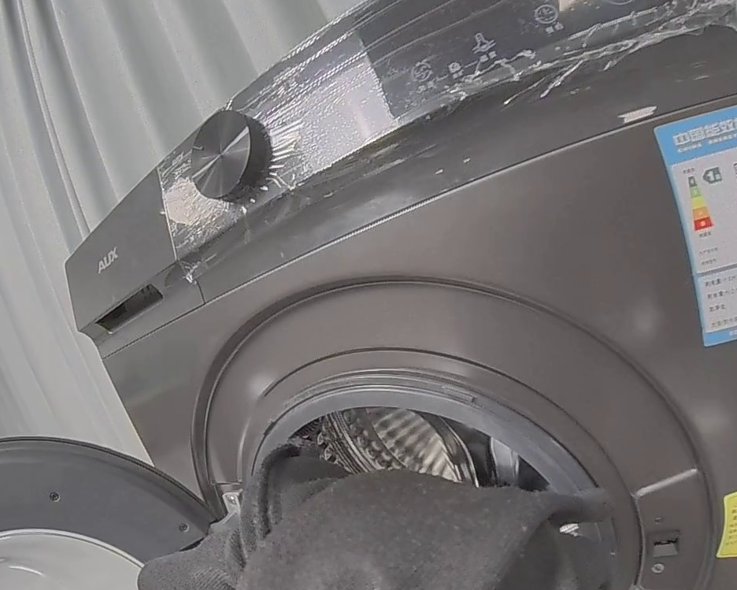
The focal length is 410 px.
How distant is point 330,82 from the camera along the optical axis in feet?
0.75

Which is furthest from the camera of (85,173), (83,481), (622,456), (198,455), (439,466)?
(85,173)

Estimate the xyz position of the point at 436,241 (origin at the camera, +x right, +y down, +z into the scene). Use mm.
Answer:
(37, -30, 227)

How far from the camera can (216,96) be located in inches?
33.06

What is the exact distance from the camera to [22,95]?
112.8 centimetres

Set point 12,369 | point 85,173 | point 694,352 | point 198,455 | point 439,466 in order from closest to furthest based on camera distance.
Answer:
point 694,352 < point 198,455 < point 439,466 < point 85,173 < point 12,369

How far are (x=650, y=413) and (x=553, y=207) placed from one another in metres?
0.13

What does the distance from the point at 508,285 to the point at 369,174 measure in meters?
0.10

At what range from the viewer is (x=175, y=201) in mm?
294

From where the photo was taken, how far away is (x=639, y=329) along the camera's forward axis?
195mm

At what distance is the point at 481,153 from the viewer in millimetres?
206

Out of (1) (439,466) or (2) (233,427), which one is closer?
(2) (233,427)

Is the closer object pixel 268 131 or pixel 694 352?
pixel 694 352

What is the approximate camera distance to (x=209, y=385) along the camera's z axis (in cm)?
34.0

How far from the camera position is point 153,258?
31.0cm

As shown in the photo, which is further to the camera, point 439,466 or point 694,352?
point 439,466

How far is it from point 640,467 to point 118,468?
16.38 inches

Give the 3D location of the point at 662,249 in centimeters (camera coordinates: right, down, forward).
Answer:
(14.3, -2.7, 18.2)

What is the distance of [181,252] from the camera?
29.2cm

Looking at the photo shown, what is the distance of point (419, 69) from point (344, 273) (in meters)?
0.12

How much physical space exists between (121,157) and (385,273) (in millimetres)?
1033

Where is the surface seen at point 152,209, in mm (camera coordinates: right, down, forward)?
(-173, -75, 309)

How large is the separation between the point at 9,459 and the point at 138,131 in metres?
0.92
